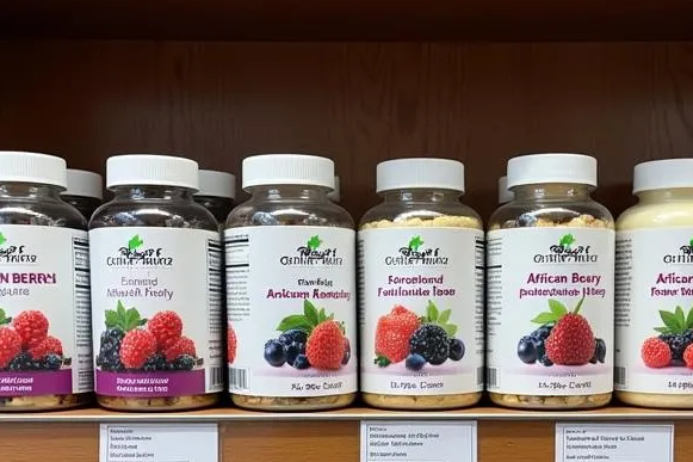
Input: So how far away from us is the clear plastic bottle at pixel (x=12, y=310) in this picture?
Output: 26.0 in.
